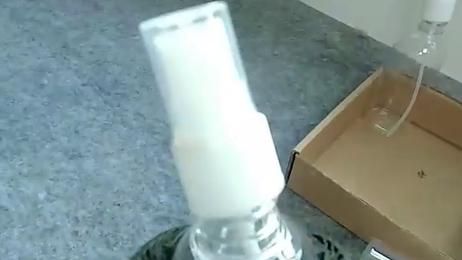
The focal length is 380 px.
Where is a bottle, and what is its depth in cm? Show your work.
Location: (421, 51)
Endpoints: (403, 38), (443, 62)
Apparent size = √((443 − 403)² + (62 − 38)²) = 47 px
Physical size ≈ 3.8 cm
Depth = focal length × physical size / apparent size = 380 × 3.8 / 47 = 30.7 cm
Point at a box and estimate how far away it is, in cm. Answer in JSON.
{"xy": [430, 190], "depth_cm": 32.0}
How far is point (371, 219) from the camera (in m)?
0.27
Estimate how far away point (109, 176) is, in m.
0.30
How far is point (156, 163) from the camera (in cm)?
30.9
